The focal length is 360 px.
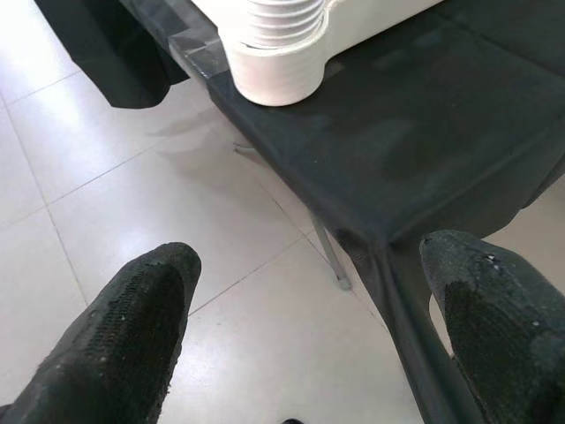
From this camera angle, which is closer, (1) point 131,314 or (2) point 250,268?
(1) point 131,314

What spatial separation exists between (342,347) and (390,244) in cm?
69.2

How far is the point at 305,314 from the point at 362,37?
0.715 meters

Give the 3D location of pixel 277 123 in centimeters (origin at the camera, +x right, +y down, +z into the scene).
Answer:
(-0.7, -6.7, 26.7)

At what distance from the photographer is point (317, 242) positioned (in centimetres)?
98.1

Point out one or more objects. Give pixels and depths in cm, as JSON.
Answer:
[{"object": "round socket", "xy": [275, 55], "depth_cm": 23.8}]

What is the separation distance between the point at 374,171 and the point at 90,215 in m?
1.078

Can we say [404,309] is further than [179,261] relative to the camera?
Yes

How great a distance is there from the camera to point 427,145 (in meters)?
0.241

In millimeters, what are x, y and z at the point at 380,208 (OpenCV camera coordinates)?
(58, -3, 223)

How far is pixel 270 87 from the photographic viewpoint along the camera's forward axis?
0.856ft

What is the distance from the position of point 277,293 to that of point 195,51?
0.683 m

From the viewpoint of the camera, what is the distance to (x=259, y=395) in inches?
31.59

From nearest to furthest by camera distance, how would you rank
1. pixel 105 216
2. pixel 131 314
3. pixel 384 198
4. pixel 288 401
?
pixel 131 314, pixel 384 198, pixel 288 401, pixel 105 216

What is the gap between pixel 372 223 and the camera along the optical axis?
0.220 meters

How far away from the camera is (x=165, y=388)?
0.079 meters

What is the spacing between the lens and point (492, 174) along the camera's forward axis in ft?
0.764

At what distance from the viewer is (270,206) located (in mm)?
1053
